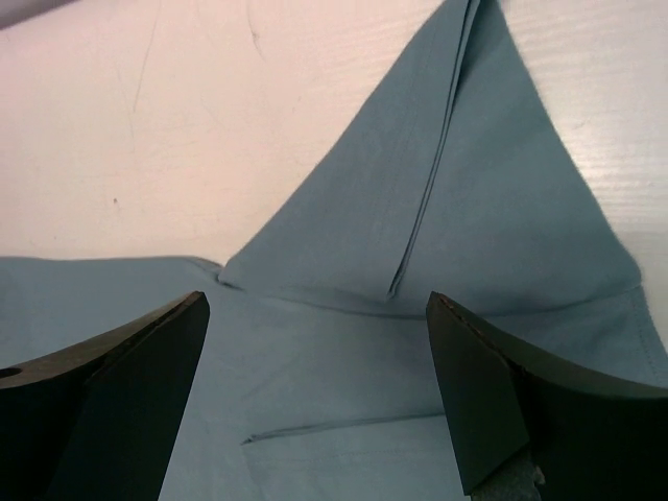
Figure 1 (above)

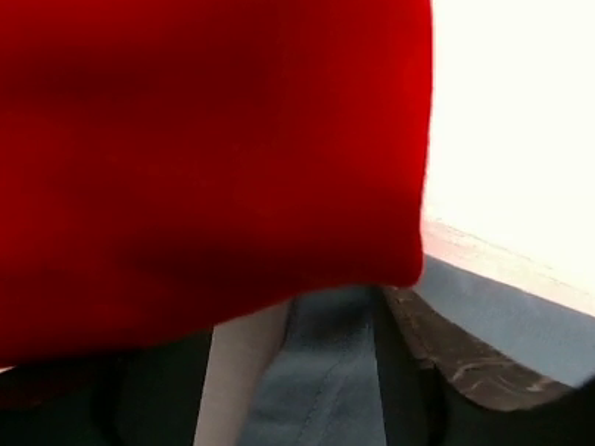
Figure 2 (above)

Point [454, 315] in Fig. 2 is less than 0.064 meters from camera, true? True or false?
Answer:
false
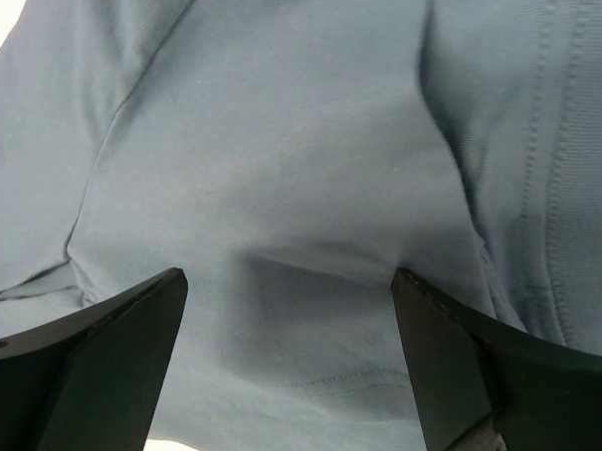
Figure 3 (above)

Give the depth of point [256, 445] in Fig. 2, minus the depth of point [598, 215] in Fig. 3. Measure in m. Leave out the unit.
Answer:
0.051
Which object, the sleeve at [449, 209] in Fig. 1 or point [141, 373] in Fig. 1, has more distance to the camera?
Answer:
sleeve at [449, 209] in Fig. 1
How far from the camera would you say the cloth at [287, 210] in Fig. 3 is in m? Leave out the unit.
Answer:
0.151
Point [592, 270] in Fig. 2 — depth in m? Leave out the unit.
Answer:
0.154
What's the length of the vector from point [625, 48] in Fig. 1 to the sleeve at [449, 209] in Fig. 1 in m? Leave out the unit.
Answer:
0.105
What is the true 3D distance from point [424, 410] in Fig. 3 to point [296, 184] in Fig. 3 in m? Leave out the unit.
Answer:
0.086
